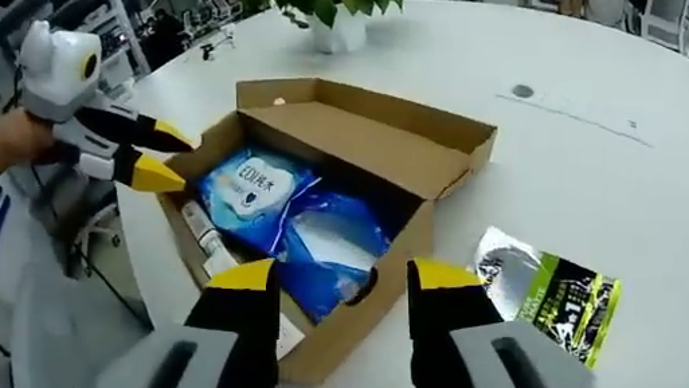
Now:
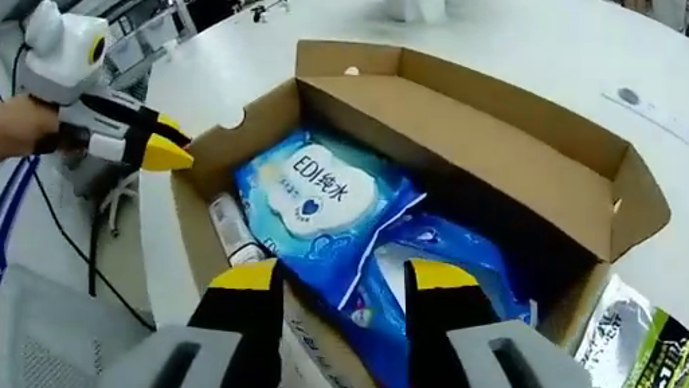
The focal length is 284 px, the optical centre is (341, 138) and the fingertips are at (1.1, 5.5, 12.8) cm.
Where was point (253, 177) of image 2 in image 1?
[211, 185]
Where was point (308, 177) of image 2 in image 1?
[249, 179]
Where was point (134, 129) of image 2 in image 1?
[123, 149]
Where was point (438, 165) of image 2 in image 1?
[332, 161]
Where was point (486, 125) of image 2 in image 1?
[375, 131]
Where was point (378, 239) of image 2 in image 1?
[290, 208]
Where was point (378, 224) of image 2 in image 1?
[290, 198]
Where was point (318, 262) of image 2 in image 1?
[257, 229]
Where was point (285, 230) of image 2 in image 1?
[235, 215]
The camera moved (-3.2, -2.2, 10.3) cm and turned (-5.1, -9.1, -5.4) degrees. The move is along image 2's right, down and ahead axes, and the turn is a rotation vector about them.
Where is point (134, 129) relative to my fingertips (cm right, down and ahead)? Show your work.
Same point in image 1: (123, 149)
Lens distortion: too large to triangulate
Estimated depth ≈ 19.2 cm
Right of the camera ≈ -17.4 cm
Down from the camera ≈ -0.8 cm
From the fingertips = (right, down, depth) - fingertips = (-17.4, -0.8, 19.2) - (1.1, 5.5, 12.8) = (-18.5, -6.3, 6.4) cm
Is that point where the fingertips would close? no
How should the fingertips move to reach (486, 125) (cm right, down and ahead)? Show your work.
Same point in image 1: (375, 131)
Lens distortion: too large to triangulate
Estimated depth ≈ 22.9 cm
Right of the camera ≈ 12.9 cm
Down from the camera ≈ -1.2 cm
From the fingertips = (right, down, depth) - fingertips = (12.9, -1.2, 22.9) - (1.1, 5.5, 12.8) = (11.8, -6.7, 10.1) cm
Is that point where the fingertips would close? no
